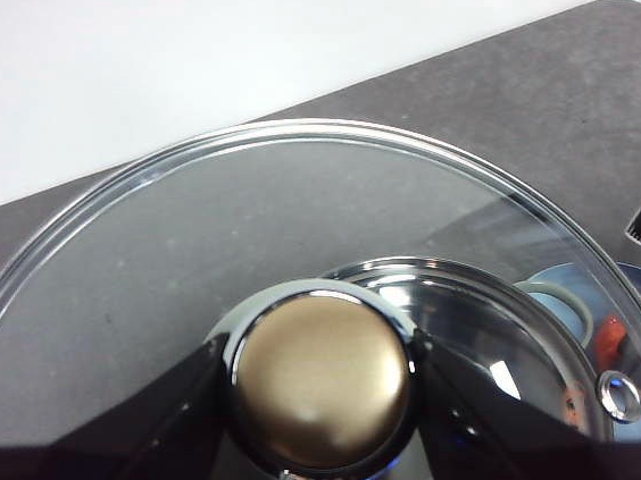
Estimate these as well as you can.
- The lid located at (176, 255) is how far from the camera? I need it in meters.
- 0.197 m
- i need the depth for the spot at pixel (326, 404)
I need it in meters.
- 0.103 m
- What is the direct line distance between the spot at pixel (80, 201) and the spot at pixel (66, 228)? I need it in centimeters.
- 1.0 cm
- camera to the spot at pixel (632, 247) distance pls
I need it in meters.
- 0.571 m
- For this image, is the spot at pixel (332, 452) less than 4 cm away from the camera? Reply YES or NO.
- NO
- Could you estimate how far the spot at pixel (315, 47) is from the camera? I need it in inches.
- 30.3 in
